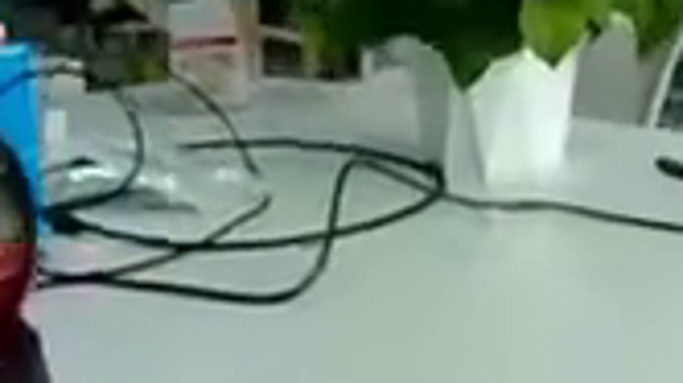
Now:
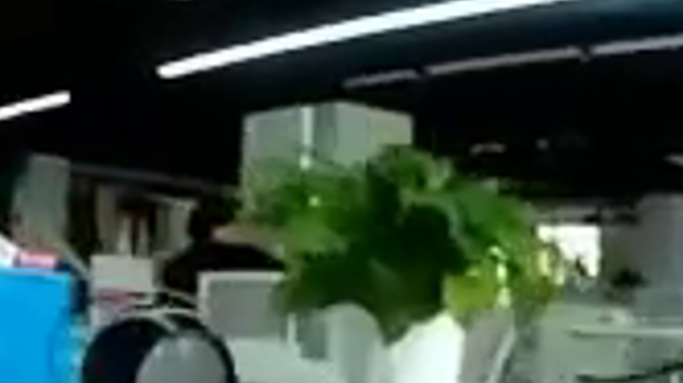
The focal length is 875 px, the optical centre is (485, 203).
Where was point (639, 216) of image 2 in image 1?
out of view
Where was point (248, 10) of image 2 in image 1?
out of view
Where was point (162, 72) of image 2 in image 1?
out of view
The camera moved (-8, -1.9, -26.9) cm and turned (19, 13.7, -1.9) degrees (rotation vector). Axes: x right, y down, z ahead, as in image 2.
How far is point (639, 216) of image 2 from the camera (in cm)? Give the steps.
In image 1: out of view, so can't triangulate
Depth ≈ 588.1 cm
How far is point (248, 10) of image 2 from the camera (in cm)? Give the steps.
In image 1: out of view, so can't triangulate
Depth ≈ 504.1 cm
